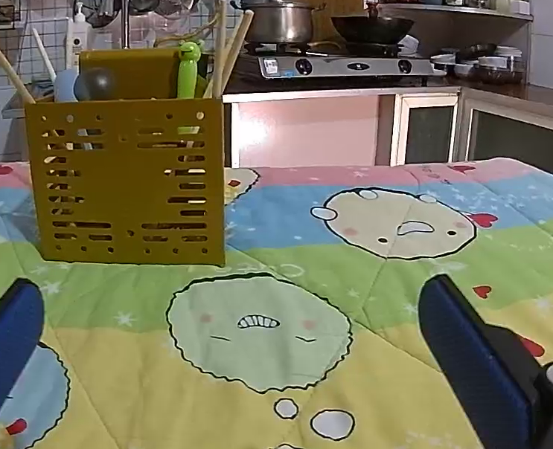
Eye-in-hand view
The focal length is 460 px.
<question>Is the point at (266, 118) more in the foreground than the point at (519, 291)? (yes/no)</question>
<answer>No.</answer>
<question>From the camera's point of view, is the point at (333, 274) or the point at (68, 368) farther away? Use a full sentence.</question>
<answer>For the point at (68, 368) versus the point at (333, 274), the deeper object is the point at (333, 274).</answer>
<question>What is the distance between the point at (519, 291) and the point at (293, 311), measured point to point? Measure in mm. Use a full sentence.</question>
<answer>The distance of the point at (519, 291) from the point at (293, 311) is about 165 millimeters.</answer>
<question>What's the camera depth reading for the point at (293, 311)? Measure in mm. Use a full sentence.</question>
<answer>Looking through the camera, the point at (293, 311) is about 298 millimeters away.</answer>
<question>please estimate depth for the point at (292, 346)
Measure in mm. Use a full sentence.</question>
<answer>From the lens, the point at (292, 346) is about 267 millimeters away.</answer>
